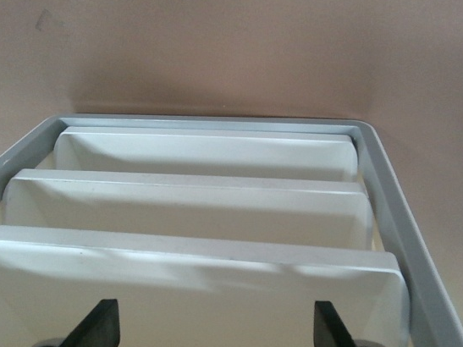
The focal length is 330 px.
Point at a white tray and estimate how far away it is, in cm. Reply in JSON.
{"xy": [255, 210], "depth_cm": 22.9}
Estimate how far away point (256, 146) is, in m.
0.28
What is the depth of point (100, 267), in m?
0.18
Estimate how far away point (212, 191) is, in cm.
22.6
